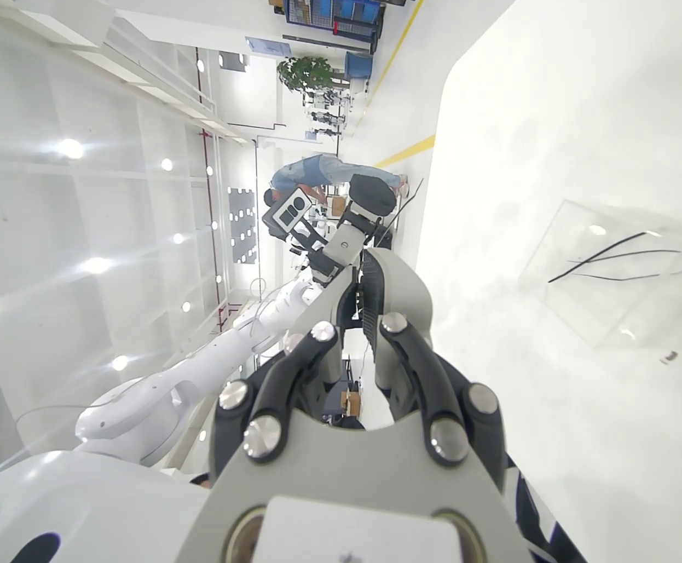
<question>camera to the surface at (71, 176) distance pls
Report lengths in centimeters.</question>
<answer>Looks like 357.8 centimeters.</answer>
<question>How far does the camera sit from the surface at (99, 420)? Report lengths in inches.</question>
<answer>I'd estimate 16.3 inches.</answer>
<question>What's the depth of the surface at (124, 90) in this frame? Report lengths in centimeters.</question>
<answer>Somewhere near 409.1 centimeters.</answer>
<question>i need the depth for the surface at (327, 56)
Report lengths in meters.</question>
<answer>I'd say 4.312 meters.</answer>
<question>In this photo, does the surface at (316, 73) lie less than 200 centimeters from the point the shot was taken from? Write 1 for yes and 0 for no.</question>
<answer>0</answer>
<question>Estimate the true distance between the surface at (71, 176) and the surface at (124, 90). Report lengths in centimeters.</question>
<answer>About 178.4 centimeters, straight-line.</answer>
